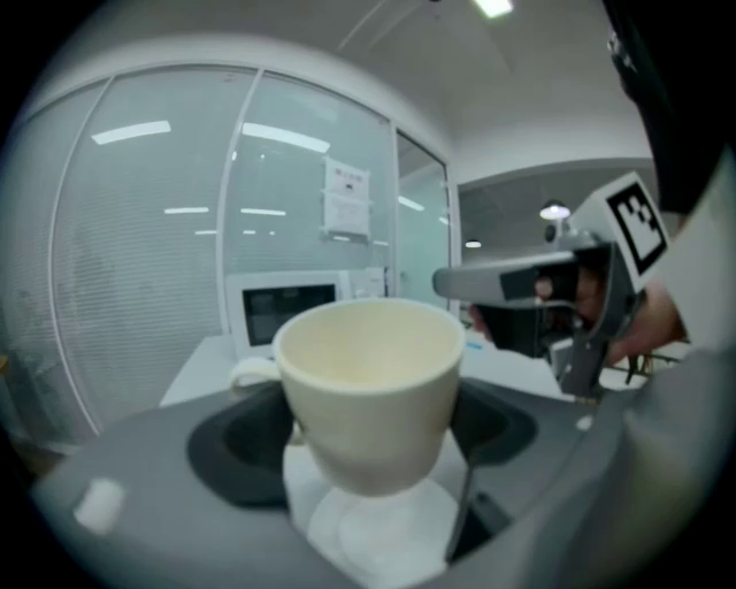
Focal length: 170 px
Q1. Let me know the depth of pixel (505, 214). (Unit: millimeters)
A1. Approximately 3711 millimetres.

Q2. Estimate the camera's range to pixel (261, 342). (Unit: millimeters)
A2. Approximately 429 millimetres.

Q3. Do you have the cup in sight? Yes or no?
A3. Yes.

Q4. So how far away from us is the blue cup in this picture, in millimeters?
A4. Not found.

